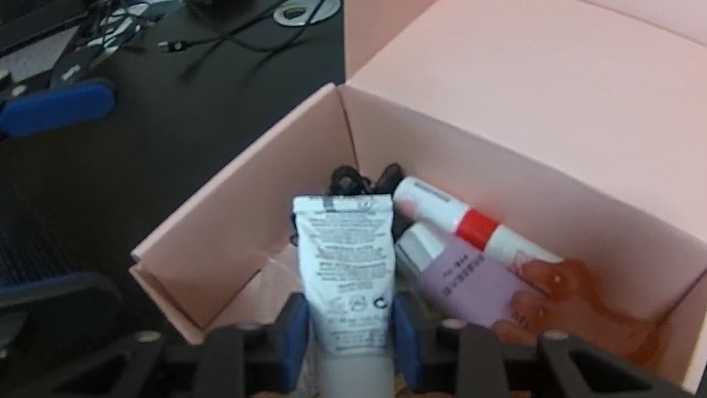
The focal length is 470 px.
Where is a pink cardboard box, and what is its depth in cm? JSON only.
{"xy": [600, 75], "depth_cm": 17.1}
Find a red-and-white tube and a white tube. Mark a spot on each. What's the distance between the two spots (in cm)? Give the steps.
Red-and-white tube: pixel (418, 200), depth ≈ 19.2 cm
White tube: pixel (345, 234), depth ≈ 13.6 cm
Difference across the image ≈ 3.2 cm
Depth difference = 19.2 − 13.6 = 5.6 cm
Total distance = √(difference across the image² + depth difference²) = √(3.2² + 5.6²) = 6.4 cm
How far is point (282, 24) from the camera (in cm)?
37.6
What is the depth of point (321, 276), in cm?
13.1
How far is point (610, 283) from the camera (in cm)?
16.1
